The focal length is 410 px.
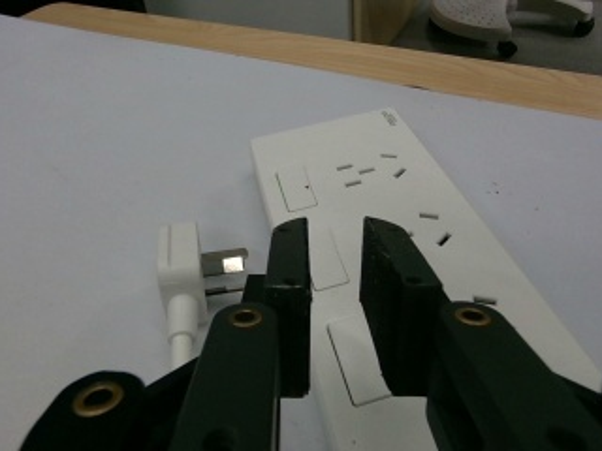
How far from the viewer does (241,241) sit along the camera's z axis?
0.207m

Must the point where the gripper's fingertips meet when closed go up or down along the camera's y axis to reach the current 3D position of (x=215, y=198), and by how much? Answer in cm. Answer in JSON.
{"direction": "up", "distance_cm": 2.4}

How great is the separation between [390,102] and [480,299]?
0.172 metres

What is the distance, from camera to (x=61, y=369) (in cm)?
16.9

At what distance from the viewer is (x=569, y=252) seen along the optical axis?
0.183m

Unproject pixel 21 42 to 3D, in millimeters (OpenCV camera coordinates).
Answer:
(-294, -193, 426)

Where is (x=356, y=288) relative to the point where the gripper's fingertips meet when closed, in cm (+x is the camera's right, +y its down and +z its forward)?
(1.2, 1.5, 4.0)

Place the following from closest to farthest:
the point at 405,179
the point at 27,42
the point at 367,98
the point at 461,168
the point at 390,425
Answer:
the point at 390,425, the point at 405,179, the point at 461,168, the point at 367,98, the point at 27,42

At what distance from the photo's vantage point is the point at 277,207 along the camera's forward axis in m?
0.186

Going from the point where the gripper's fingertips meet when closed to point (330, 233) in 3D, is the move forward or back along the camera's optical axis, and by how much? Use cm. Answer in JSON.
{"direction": "forward", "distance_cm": 5.9}

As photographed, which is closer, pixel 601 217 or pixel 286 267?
pixel 286 267

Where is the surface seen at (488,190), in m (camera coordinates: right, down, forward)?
(0.098, -0.018, 0.214)

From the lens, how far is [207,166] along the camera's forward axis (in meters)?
0.252

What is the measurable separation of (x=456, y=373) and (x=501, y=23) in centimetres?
176.6

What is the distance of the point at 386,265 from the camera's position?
0.085 m

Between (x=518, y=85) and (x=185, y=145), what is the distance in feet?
0.824

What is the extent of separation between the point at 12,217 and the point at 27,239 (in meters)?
0.027

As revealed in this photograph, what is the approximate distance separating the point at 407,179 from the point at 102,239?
161mm

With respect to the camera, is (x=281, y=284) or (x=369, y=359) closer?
(x=281, y=284)

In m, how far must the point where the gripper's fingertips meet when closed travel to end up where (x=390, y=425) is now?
0.054

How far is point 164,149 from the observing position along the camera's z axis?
0.269 meters

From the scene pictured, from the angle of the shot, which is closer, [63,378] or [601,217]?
[63,378]

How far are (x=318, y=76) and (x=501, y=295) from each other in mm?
224

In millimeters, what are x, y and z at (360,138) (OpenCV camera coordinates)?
(31, -46, 214)

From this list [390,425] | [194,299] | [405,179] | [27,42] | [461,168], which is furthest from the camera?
[27,42]

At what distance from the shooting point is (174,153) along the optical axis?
0.265 m

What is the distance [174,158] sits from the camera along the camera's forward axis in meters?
0.261
